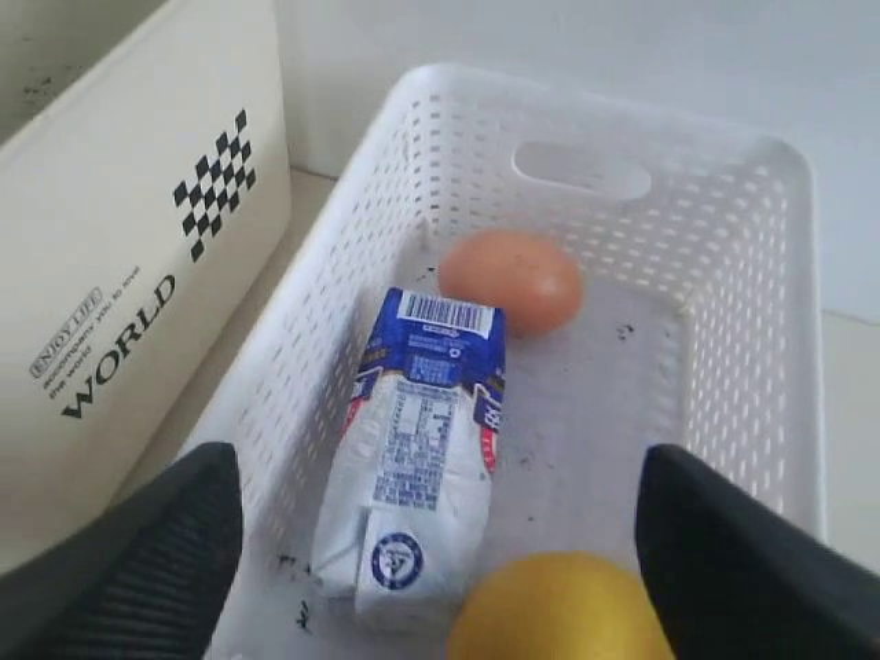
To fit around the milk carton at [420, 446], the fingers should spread 4.7 centimetres.
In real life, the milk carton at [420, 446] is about 10.1 centimetres long.
